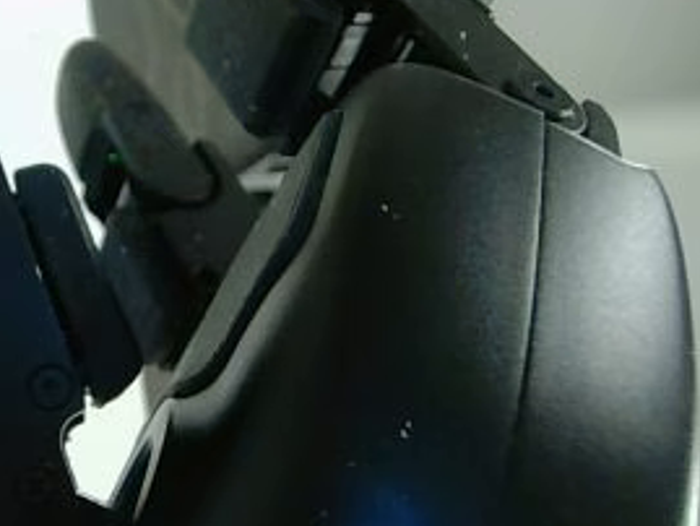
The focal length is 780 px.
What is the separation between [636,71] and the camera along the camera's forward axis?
4206mm

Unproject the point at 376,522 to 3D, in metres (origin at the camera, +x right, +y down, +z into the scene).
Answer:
(0.002, 0.018, 0.059)

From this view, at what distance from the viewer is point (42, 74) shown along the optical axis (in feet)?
1.522

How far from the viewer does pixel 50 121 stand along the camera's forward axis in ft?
1.554

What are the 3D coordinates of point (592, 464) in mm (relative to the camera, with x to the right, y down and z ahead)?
(18, 15, 67)

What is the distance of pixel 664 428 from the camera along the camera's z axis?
0.234ft

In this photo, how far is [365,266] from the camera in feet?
0.218

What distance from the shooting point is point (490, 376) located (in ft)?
0.216

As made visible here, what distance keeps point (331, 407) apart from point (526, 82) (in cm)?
5.1

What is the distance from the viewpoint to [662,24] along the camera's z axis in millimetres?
4148

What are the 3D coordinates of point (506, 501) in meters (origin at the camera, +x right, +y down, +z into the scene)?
(0.011, 0.017, 0.062)

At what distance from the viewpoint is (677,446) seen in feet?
0.234

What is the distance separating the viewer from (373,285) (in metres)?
0.066
